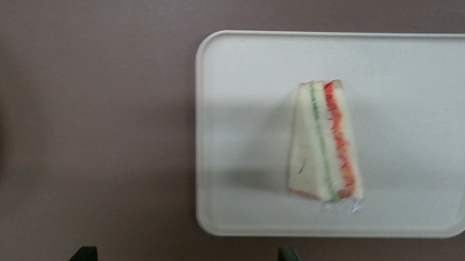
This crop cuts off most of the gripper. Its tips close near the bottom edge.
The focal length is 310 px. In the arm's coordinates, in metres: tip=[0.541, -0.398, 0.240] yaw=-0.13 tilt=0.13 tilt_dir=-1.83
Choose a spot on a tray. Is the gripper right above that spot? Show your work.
Tray: pixel (227, 134)
Spot straight below the gripper: (205, 140)
Error right in the image ≈ 0.028 m
Error up in the image ≈ 0.008 m
Image right, in the arm's axes = (cos(yaw), sin(yaw)) = (cos(-0.13), sin(-0.13)) = (0.992, -0.130)
Image up, in the arm's axes = (-sin(yaw), cos(yaw)) = (0.130, 0.992)
Move = error right × image right + error up × image up = 0.028 × (0.992, -0.130) + 0.008 × (0.130, 0.992) = (0.029, 0.004) m
New position = tip + move = (0.541, -0.398) + (0.029, 0.004) = (0.570, -0.394) m
Distance to move = √(0.029² + 0.004²) = 0.029 m
Lined up (within 0.02 m)? 0.029 ≥ 0.02, so no
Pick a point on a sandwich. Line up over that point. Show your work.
Sandwich: pixel (324, 143)
Spot straight below the gripper: (205, 140)
Error right in the image ≈ 0.126 m
Error up in the image ≈ 0.012 m
Image right, in the arm's axes = (cos(yaw), sin(yaw)) = (cos(-0.13), sin(-0.13)) = (0.992, -0.130)
Image up, in the arm's axes = (-sin(yaw), cos(yaw)) = (0.130, 0.992)
Move = error right × image right + error up × image up = 0.126 × (0.992, -0.130) + 0.012 × (0.130, 0.992) = (0.127, -0.004) m
New position = tip + move = (0.541, -0.398) + (0.127, -0.004) = (0.668, -0.402) m
Distance to move = √(0.127² + (-0.004)²) = 0.127 m
Lined up to begin with (within 0.02 m)? 0.127 ≥ 0.02, so no
